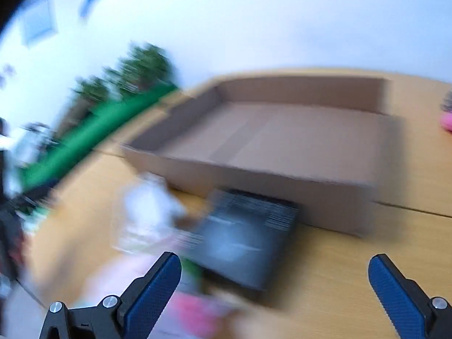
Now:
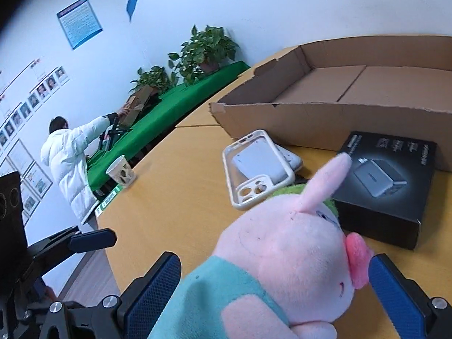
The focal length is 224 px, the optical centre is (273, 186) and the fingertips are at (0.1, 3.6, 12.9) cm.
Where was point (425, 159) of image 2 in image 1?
[288, 223]
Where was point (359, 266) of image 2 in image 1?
[198, 322]
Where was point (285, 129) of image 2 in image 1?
[178, 178]
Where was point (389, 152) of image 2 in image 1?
[256, 216]
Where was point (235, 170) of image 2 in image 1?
[125, 215]
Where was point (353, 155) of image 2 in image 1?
[222, 217]
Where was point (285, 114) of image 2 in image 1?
[176, 166]
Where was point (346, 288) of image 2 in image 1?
[184, 338]
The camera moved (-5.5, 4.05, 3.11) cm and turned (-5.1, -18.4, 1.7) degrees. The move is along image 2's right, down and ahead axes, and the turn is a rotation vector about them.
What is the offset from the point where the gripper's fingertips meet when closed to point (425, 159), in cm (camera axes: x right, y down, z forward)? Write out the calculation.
Match in image 1: (288, 223)
Lens distortion: too large to triangulate
Estimated depth ≈ 16.6 cm
Right of the camera ≈ 13.6 cm
Down from the camera ≈ -2.5 cm
From the fingertips = (right, down, depth) − fingertips = (13.6, -2.5, 16.6) − (0.1, 3.6, 12.9) = (13.5, -6.1, 3.7) cm
Between the fingers? no
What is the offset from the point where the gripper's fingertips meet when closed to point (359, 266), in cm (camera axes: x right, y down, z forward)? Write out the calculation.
Match in image 1: (198, 322)
Lens distortion: too large to triangulate
Estimated depth ≈ 11.8 cm
Right of the camera ≈ 5.0 cm
Down from the camera ≈ 4.6 cm
From the fingertips = (right, down, depth) − fingertips = (5.0, 4.6, 11.8) − (0.1, 3.6, 12.9) = (4.9, 1.0, -1.1) cm
Between the fingers? maybe
